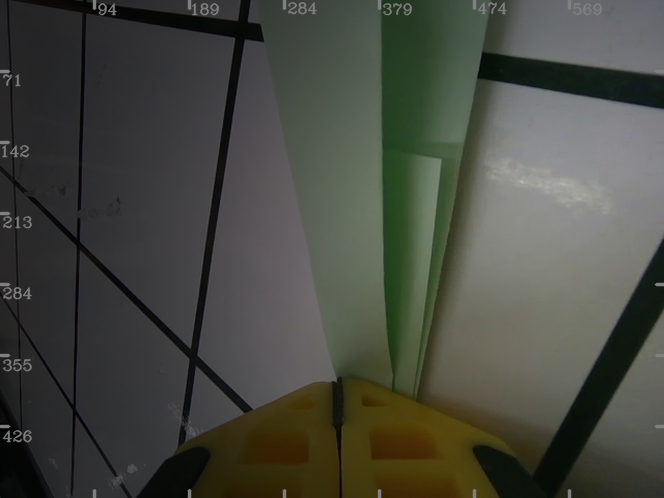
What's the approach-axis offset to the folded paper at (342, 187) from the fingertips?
0.4 in

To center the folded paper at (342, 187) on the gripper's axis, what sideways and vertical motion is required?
right: 0.0 in, up: 1.9 in

